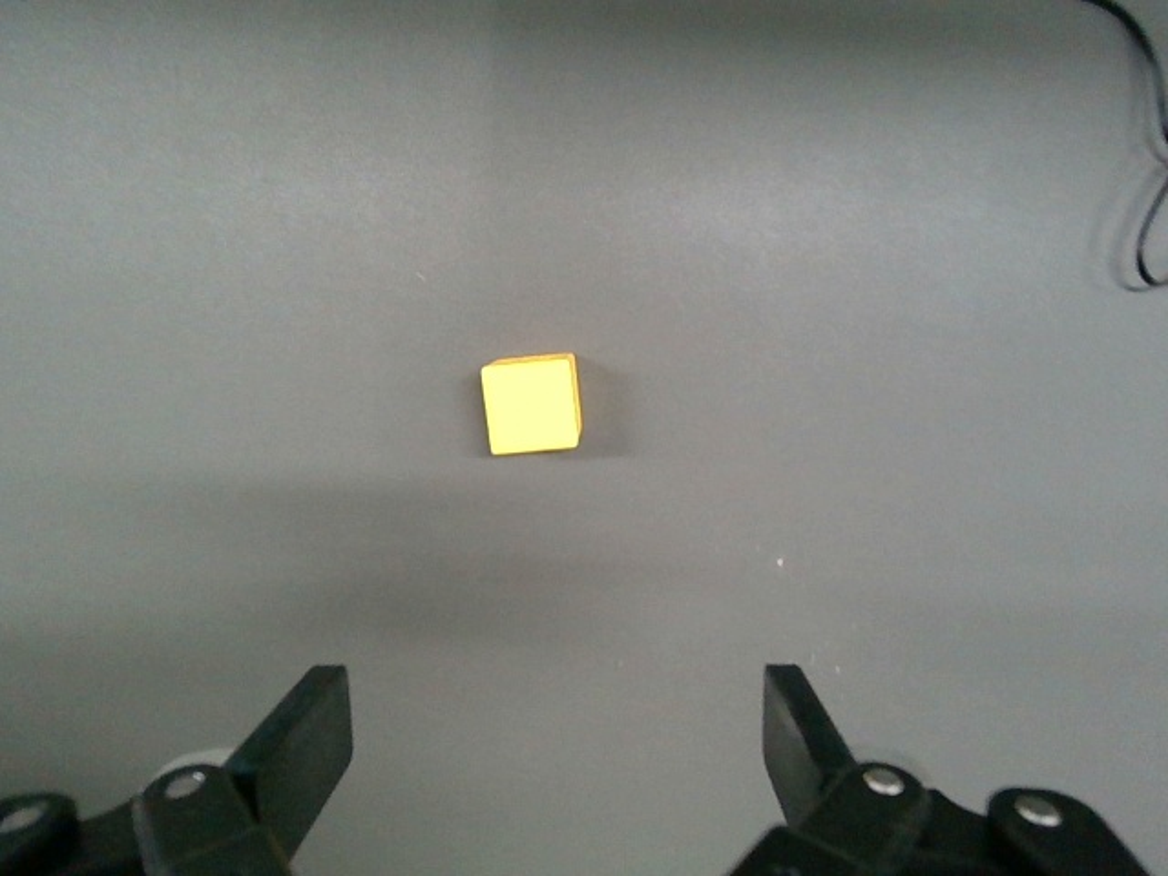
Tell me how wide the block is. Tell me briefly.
About 5.3 cm, judging by the image.

